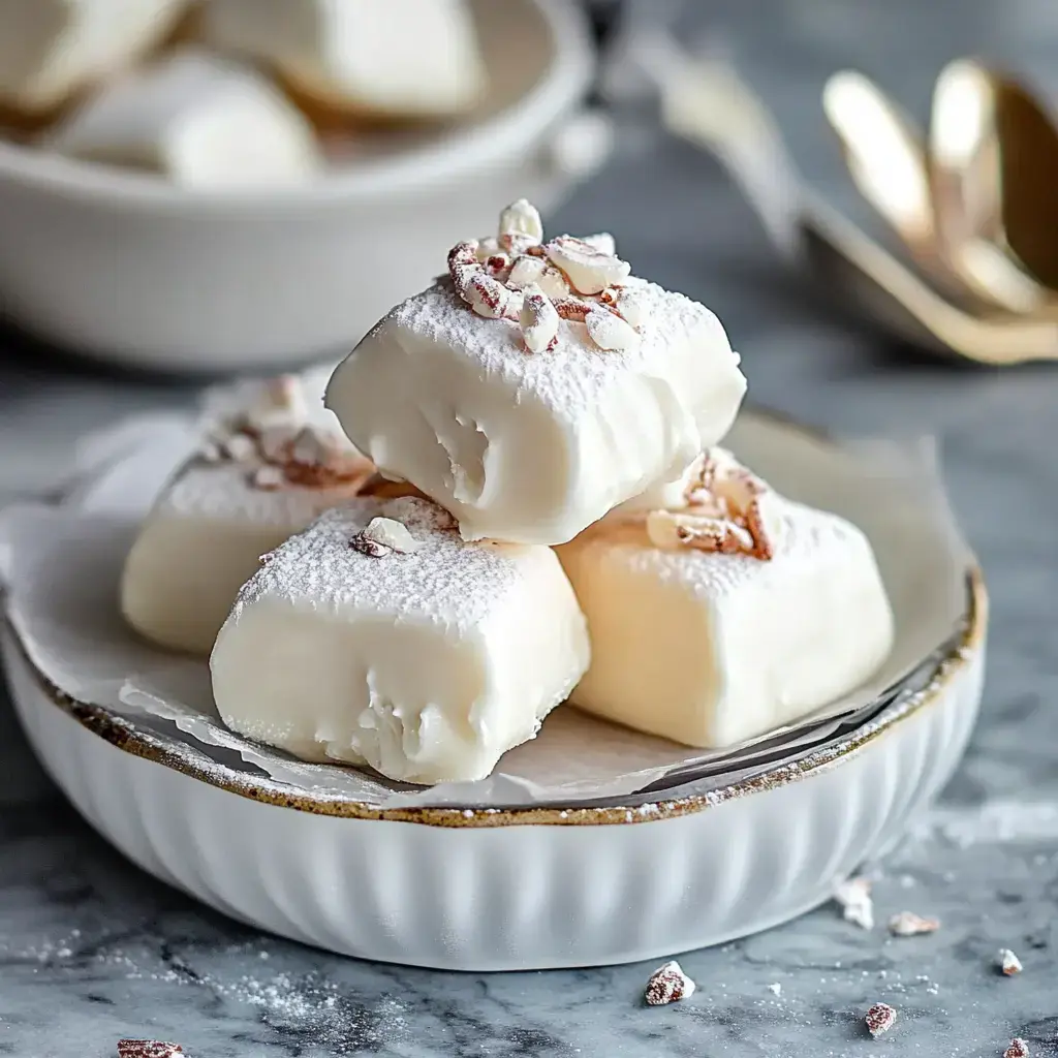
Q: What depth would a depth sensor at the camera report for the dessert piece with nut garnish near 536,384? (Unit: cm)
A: 28.7 cm.
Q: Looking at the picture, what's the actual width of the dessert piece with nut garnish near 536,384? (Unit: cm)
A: 3.8 cm.
